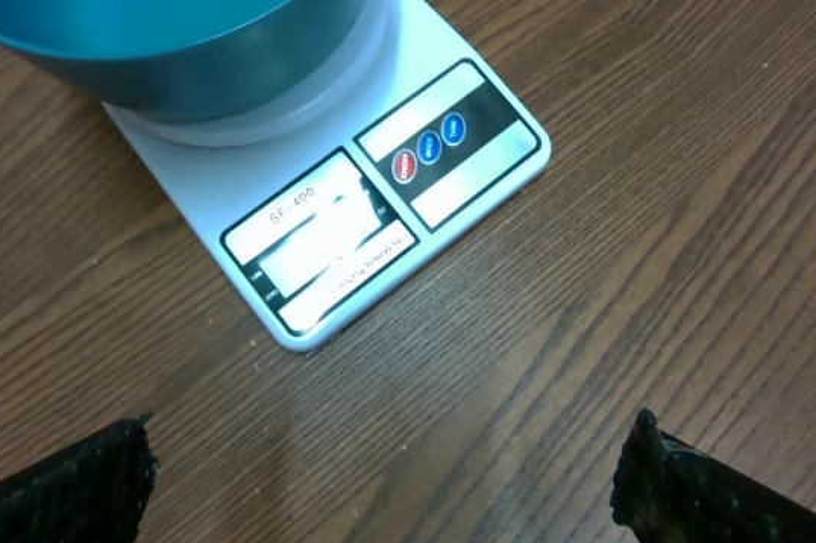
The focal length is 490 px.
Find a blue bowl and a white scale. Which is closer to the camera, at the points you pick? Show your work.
Blue bowl: at (181, 59), depth ≈ 14.4 cm
White scale: at (325, 187), depth ≈ 21.5 cm
Compare the depths: 14.4 < 21.5
Answer: blue bowl
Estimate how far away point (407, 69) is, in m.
0.23
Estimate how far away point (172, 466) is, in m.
0.21
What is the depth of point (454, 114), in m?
0.22
